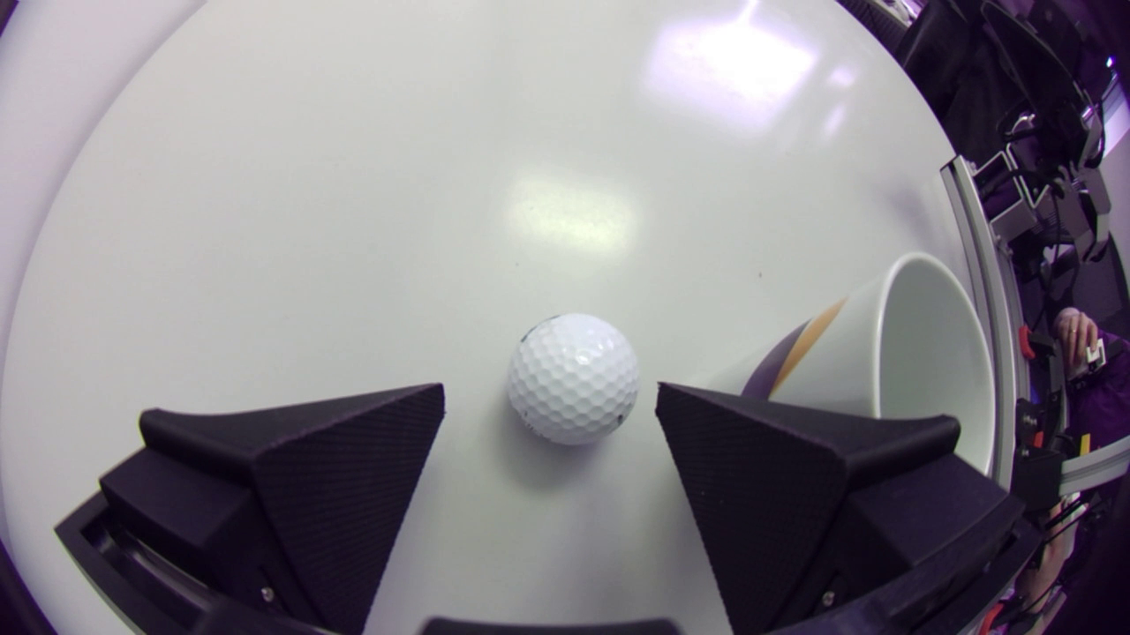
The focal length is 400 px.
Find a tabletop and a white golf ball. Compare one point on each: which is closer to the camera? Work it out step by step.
Tabletop: at (353, 221), depth: about 16.4 cm
White golf ball: at (573, 378), depth: about 10.4 cm
Comparison: 10.4 < 16.4
Answer: white golf ball
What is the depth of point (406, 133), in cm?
18.5
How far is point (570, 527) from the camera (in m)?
0.13
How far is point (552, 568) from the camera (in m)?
0.12
